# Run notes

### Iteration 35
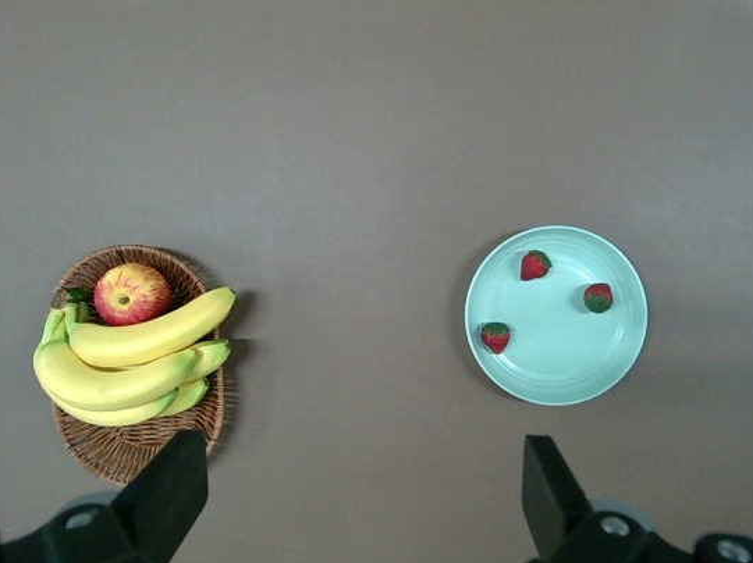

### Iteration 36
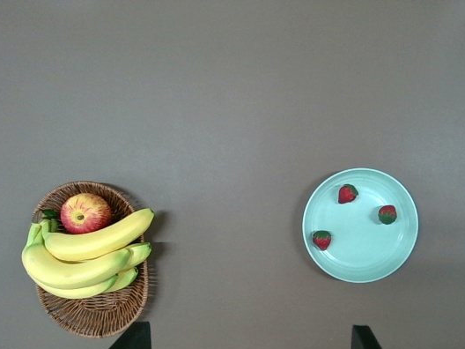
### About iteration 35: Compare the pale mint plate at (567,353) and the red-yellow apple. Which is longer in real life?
pale mint plate

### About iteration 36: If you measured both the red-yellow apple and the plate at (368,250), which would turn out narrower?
red-yellow apple

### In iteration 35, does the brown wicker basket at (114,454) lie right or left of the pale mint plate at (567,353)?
left

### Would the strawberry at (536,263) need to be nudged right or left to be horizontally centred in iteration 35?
left

